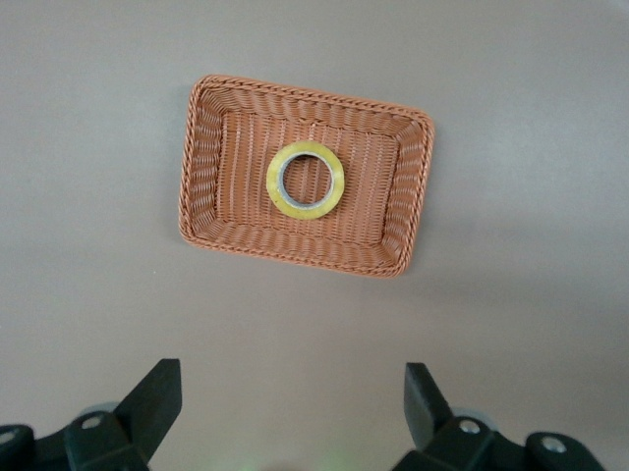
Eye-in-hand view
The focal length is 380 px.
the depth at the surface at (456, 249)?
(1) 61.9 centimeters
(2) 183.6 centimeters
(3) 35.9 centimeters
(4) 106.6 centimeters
1
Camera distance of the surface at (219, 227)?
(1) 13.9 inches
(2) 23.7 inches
2
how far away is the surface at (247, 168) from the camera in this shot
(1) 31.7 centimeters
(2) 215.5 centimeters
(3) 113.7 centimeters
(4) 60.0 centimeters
4
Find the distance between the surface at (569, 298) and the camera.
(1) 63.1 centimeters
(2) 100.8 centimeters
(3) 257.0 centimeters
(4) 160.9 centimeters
1
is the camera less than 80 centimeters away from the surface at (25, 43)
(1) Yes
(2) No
1
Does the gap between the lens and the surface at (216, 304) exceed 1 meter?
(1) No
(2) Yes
1
